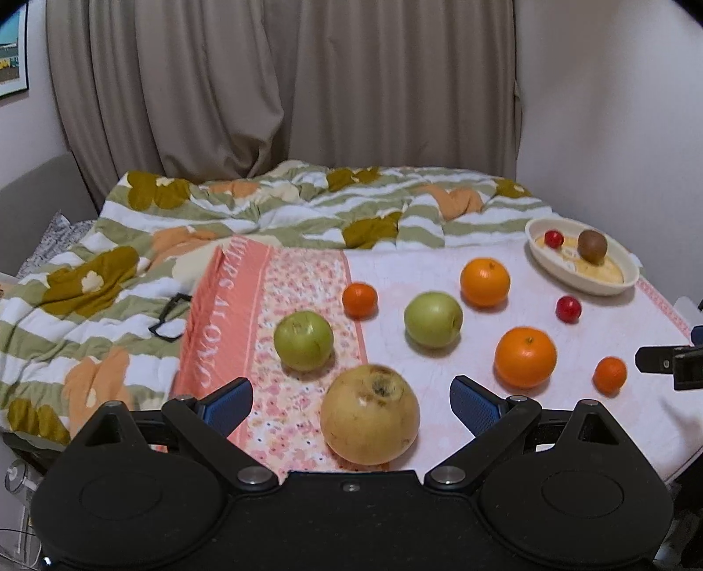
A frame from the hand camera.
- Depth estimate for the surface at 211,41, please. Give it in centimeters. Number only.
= 87.7
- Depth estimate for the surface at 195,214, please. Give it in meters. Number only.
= 0.907
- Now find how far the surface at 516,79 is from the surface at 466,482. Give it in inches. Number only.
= 66.9
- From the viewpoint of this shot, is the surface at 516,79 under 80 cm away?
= No.
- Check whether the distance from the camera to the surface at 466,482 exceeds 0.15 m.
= No.
